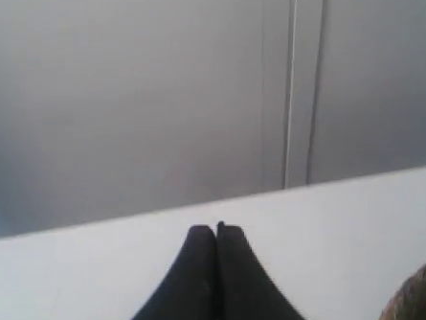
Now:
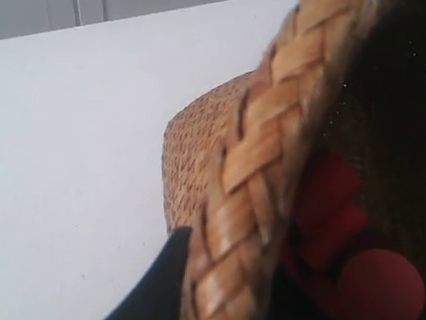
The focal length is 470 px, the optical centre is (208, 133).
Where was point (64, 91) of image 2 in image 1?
[300, 247]
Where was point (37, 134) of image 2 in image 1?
hidden
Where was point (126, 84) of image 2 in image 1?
[361, 243]
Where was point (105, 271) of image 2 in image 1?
out of view
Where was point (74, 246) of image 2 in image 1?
out of view
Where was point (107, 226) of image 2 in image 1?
out of view
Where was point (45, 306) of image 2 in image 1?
out of view
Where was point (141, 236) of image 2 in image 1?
out of view
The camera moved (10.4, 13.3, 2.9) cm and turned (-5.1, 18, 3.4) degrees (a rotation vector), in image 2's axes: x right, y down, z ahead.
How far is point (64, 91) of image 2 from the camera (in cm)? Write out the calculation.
Match in image 1: (300, 247)
Lens distortion: small
Corrected for the turn = (300, 247) rotated by (5.1, -18, -3.4) degrees = (156, 201)
Shift in y = 201 - 91 = 110 px
Pixels from centre = 201 - 133 = 68 px
Depth = (focal length × move down - pixels from centre × move ahead) / shift = (470 × 13.3 - 68 × 2.9) / 110 = (6251 - 197.2) / 110 = 6053.8 / 110 = 55.0 cm
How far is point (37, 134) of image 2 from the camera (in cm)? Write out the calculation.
Match in image 1: hidden, so can't triangulate
Estimated depth ≈ 50.7 cm
